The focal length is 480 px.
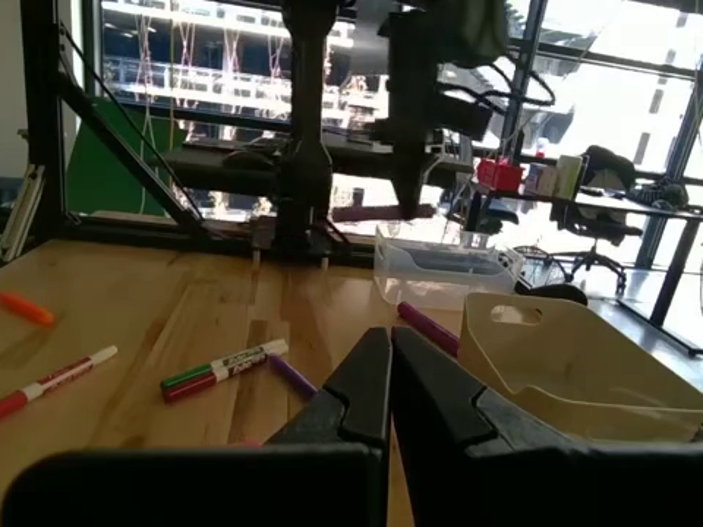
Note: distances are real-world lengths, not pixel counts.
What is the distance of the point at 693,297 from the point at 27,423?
4.233 meters

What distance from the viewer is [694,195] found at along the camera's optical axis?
3598 millimetres

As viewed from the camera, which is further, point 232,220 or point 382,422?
point 232,220

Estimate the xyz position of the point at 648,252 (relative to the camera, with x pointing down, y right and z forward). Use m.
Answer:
(-0.083, 2.263, 3.623)

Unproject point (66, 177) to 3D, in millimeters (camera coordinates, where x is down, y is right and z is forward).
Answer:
(-126, -420, 694)

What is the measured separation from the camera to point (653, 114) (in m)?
3.444

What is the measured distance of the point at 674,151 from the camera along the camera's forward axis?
3.524 meters

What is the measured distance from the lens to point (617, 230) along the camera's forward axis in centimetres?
344.3

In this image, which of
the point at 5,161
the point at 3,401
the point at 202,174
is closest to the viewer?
the point at 3,401

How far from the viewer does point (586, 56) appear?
3314mm

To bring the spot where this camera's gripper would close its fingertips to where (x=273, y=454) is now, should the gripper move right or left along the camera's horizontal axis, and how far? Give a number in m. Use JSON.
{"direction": "left", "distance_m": 0.016}

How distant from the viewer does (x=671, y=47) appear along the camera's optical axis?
130.34 inches

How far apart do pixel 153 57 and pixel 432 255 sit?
325.0 cm

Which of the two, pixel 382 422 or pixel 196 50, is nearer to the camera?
pixel 382 422

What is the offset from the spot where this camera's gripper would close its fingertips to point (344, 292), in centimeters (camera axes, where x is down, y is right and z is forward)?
(2.2, -1.9, 56.2)

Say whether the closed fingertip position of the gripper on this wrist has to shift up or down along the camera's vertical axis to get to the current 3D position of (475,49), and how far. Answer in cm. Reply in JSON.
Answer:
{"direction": "up", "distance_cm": 20.6}

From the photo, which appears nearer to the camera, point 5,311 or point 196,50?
point 5,311

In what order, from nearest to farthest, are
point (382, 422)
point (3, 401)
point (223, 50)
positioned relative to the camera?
point (382, 422) < point (3, 401) < point (223, 50)

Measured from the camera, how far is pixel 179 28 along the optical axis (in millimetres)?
3234

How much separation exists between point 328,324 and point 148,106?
330.0cm

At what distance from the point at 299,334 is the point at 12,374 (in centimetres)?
26.5

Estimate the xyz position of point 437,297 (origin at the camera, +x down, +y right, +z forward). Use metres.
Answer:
(0.047, 0.116, 0.648)

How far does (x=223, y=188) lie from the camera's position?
112.4 cm

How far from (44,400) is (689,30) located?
4253 millimetres

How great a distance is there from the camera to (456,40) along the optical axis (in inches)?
16.48

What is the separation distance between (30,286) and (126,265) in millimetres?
122

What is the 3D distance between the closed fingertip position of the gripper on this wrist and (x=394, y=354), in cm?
1.9
